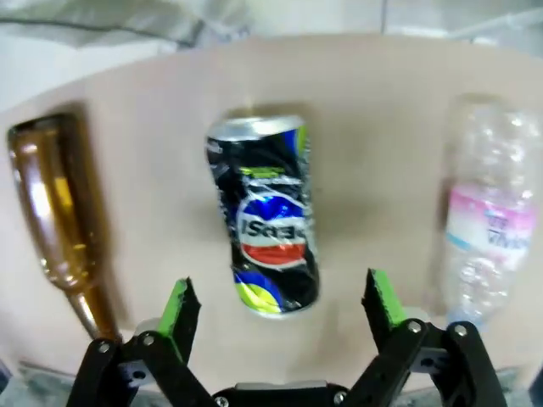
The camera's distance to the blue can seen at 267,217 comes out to 15.7 cm.
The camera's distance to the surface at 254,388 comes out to 7.8 cm.
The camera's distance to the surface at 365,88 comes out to 16.9 cm.
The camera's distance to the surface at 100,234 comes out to 21.3 cm.
